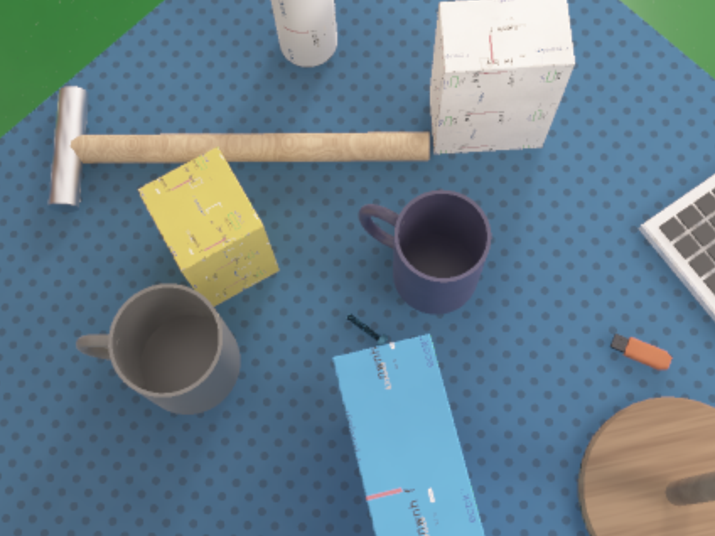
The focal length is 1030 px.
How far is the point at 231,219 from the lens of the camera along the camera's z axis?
2.516ft

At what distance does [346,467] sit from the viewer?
0.843 m

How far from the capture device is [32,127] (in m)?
0.929

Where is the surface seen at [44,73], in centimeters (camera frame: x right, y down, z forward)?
(-57.1, -35.5, 185.0)

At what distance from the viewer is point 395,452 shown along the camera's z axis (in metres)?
0.572

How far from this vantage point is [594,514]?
2.675ft

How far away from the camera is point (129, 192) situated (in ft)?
2.986

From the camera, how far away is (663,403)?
837 mm

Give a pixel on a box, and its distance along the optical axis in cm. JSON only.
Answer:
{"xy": [209, 228], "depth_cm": 76.5}

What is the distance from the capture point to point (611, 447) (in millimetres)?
829

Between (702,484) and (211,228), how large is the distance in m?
0.394

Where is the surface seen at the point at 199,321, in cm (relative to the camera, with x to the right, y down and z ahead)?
(-13.5, 4.5, 87.4)

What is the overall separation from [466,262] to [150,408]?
0.294m

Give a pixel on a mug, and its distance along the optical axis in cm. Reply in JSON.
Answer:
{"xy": [171, 349], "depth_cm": 86.8}

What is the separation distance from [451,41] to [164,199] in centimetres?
24.5
